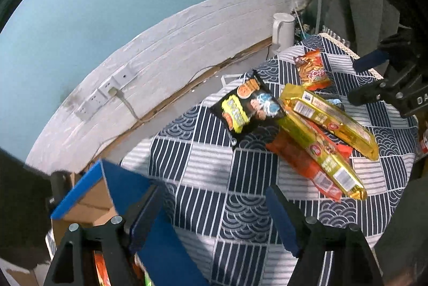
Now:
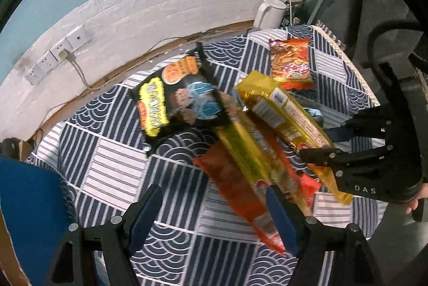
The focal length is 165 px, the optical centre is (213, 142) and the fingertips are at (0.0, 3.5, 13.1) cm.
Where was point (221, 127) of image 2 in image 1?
[281, 120]
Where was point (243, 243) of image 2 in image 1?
[309, 201]
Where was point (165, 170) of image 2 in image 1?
[247, 158]
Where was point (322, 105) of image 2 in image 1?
[341, 95]
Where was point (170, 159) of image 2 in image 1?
[249, 149]
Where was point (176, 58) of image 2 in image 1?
[236, 82]
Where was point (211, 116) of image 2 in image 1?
[275, 113]
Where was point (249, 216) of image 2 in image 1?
[310, 176]
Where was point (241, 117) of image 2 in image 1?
[291, 112]
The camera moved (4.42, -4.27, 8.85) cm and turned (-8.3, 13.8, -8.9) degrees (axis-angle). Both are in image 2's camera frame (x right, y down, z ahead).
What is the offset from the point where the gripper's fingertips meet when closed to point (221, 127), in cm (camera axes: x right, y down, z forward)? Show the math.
In image 1: (281, 120)
Lens distortion: too large to triangulate
Depth ≈ 15.5 cm
Right of the camera = (x − centre x) × depth ÷ focal length = (221 − 213) × 15.5 ÷ 165 = 0.8 cm
Down from the camera = (y − centre y) × depth ÷ focal length = (127 − 142) × 15.5 ÷ 165 = -1.4 cm
From the fingertips = (right, down, depth) − fingertips = (0.8, -1.4, 15.5) − (0.0, 3.5, 13.1) = (0.8, -4.9, 2.4) cm
Is that point where the fingertips would close? no
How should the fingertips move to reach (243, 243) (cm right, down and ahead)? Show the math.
In image 1: (309, 201)
Lens distortion: significant, but it mostly cancels in the depth
Corrected for the turn = (309, 201) rotated by (8.3, -13.8, 8.9) degrees = (252, 180)
Shift in y = 180 − 243 = -63 px
Pixels from centre = 180 − 142 = 38 px
Depth = (focal length × move down − pixels from centre × move ahead) ÷ shift = (165 × (-4.27) − 38 × 8.85) ÷ (-63) = (-704.55 − 336.3) ÷ (-63) = -1040.85 ÷ (-63) = 16.5 cm
Right of the camera ≈ 3.6 cm
Down from the camera ≈ 11.9 cm
From the fingertips = (right, down, depth) − fingertips = (3.6, 11.9, 16.5) − (0.0, 3.5, 13.1) = (3.6, 8.4, 3.4) cm
Is that point where the fingertips would close? no
